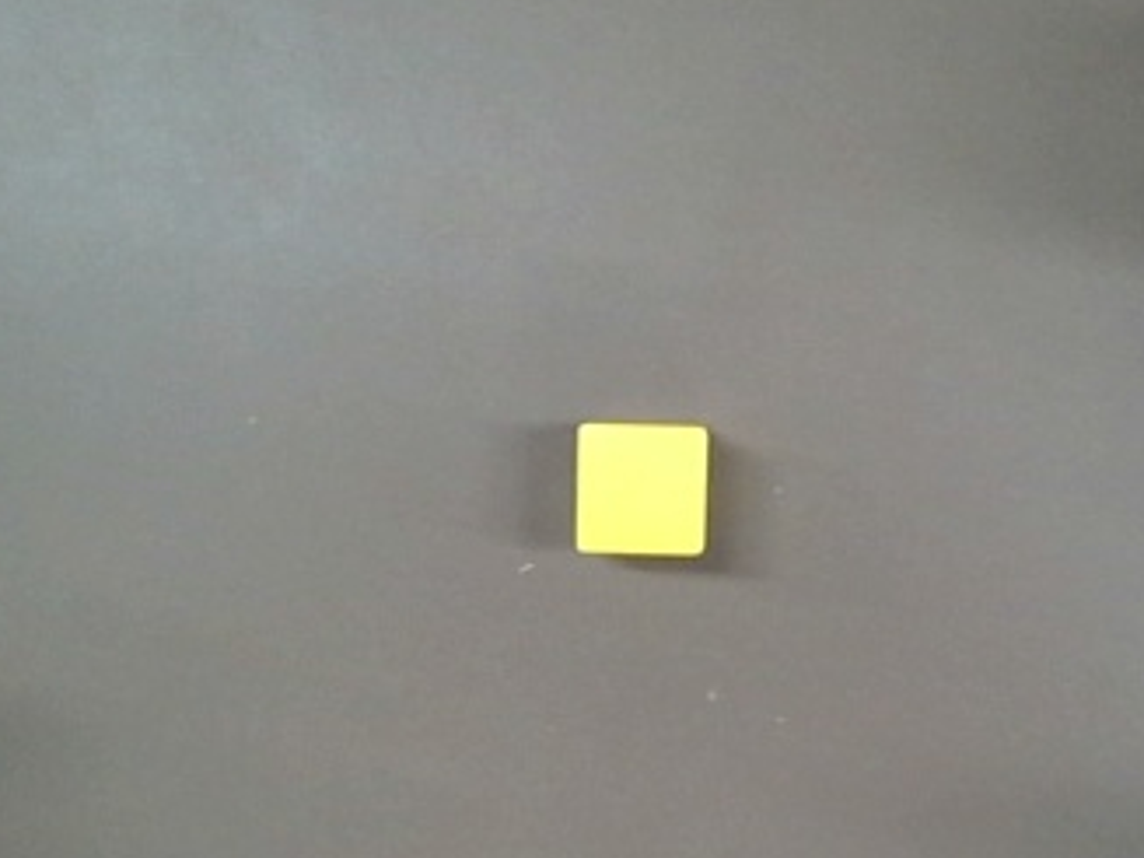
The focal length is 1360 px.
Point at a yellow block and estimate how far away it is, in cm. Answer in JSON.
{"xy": [645, 474], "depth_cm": 51.7}
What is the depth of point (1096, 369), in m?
0.558
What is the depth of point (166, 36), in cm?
54.7
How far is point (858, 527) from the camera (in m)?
0.566
